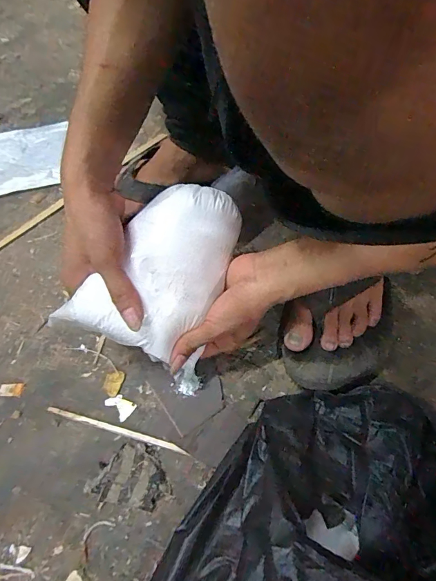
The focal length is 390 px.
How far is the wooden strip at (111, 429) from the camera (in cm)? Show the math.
Edges: (47, 408), (187, 452)
Actual size: about 14.7 cm
Size in pixels = sqrt((187 - 47)^2 + (452 - 408)^2) = 147 px
Distance = focal length * actual size / size in pixels = 390 * 14.7 / 147 = 39.0 cm
